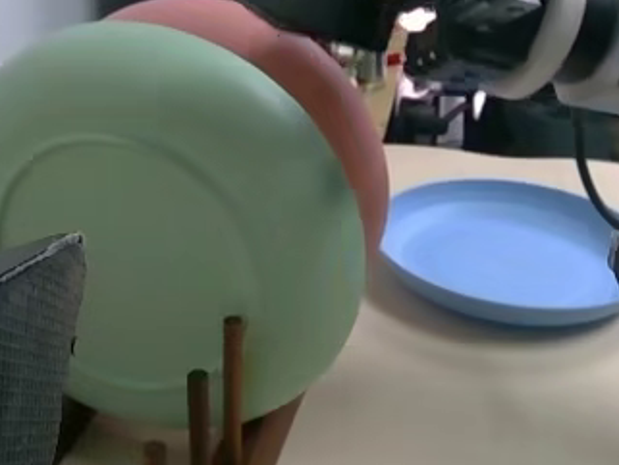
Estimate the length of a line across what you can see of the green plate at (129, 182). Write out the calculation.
Physical span ≈ 17.6 cm
Edges: (23, 54), (300, 390)
Apparent span = √((300 - 23)² + (390 - 54)²) = 435 px
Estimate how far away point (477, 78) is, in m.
0.293
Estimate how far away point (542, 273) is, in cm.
52.2
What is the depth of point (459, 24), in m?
0.276
